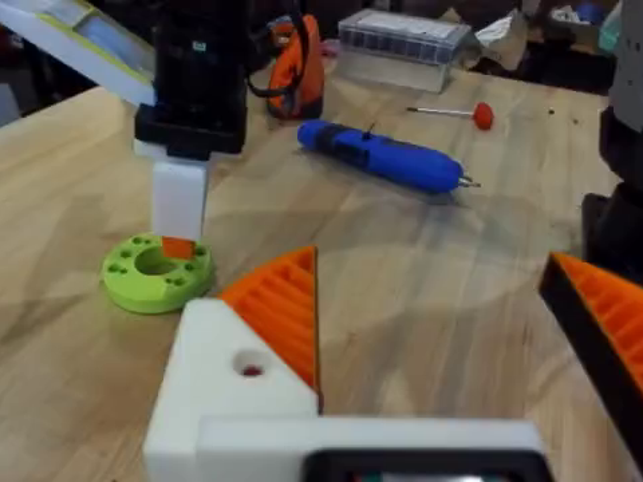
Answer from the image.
Query: Depth estimate for the red-knobbed pin @ (454, 114), please.
Result: The red-knobbed pin @ (454, 114) sits about 74.7 cm away.
Query: Depth estimate for point (352, 159), please.
Result: Point (352, 159) sits about 57.8 cm away.
Query: Depth estimate for point (497, 169), please.
Result: Point (497, 169) sits about 61.4 cm away.
Query: Depth estimate for point (533, 446), please.
Result: Point (533, 446) sits about 9.9 cm away.
Query: Depth estimate for point (19, 390), please.
Result: Point (19, 390) sits about 32.1 cm away.
Query: Depth estimate for point (197, 281), please.
Result: Point (197, 281) sits about 38.9 cm away.
Query: Looking at this photo, would you say point (628, 426) is nearer to the camera than point (612, 176)?
Result: yes
Query: distance the red-knobbed pin @ (454, 114) and point (497, 169)
Result: Just about 16.9 cm.
